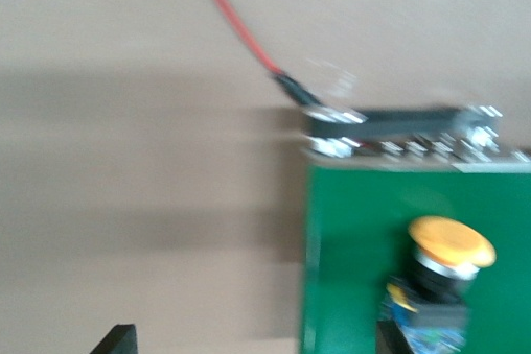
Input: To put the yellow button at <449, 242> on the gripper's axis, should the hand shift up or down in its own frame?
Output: Up
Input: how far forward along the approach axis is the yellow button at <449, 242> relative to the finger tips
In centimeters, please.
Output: ~5.6 cm
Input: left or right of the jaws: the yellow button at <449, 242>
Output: Right
